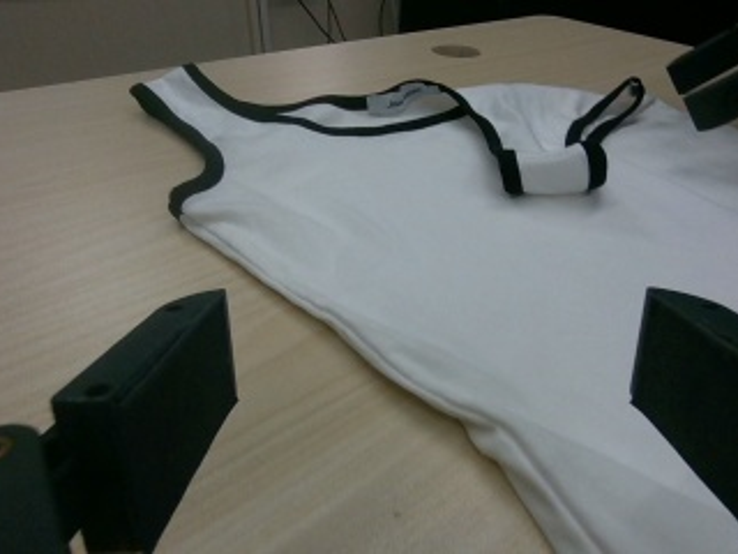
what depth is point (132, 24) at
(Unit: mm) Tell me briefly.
The distance from the camera to point (132, 24) is 1308 millimeters.
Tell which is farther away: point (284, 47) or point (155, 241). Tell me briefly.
From the camera's viewpoint, the farther of point (284, 47) and point (155, 241) is point (284, 47).
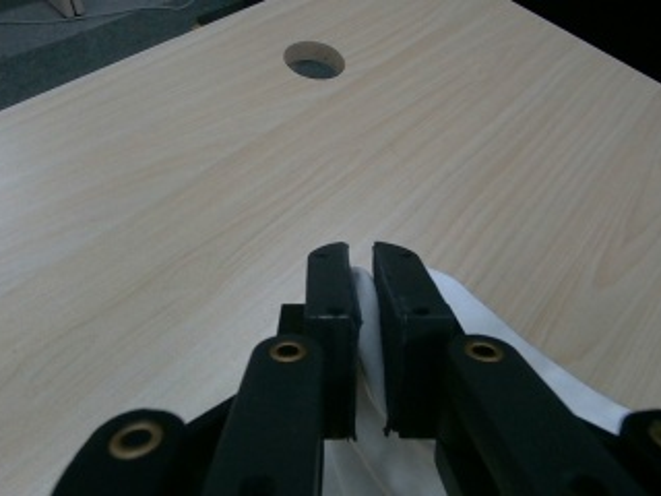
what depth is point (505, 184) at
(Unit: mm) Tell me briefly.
The distance from the camera to point (505, 184) is 316 millimeters.
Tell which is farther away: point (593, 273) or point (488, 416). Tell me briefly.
From the camera's viewpoint, the farther of point (593, 273) and point (488, 416) is point (593, 273).
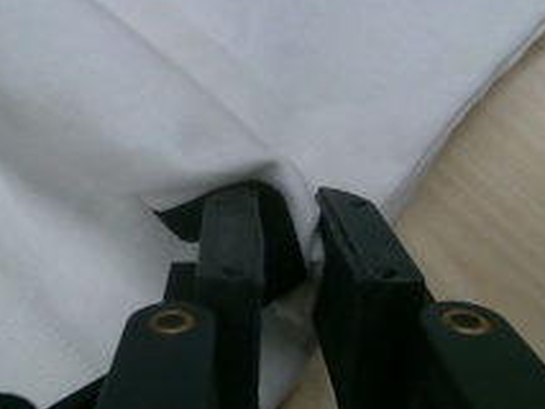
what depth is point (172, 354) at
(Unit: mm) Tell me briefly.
The distance from the camera to point (172, 354) is 62 millimeters.
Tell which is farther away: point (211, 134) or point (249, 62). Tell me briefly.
From the camera's viewpoint, the farther of point (211, 134) and point (249, 62) is point (249, 62).
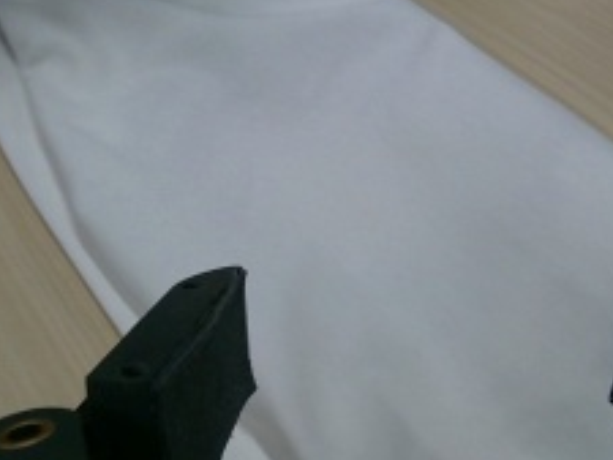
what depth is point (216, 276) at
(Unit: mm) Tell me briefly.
The distance from the camera to point (216, 276) is 98 millimeters.
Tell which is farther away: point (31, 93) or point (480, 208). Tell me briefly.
From the camera's viewpoint, the farther of point (31, 93) and point (480, 208) is point (31, 93).
